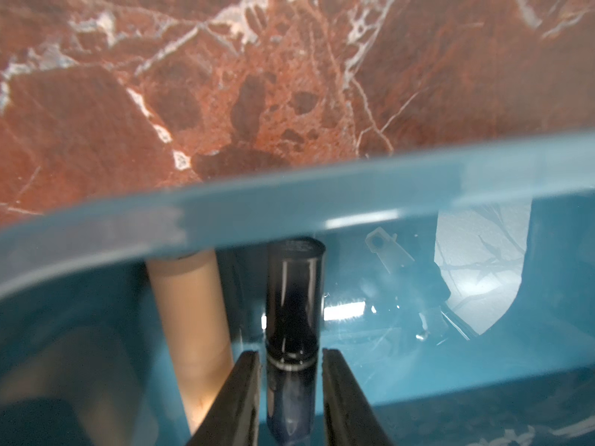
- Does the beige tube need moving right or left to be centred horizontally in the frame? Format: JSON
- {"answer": "right"}
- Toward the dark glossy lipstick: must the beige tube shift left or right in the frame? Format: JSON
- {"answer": "right"}
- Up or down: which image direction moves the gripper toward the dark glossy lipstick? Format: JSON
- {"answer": "up"}
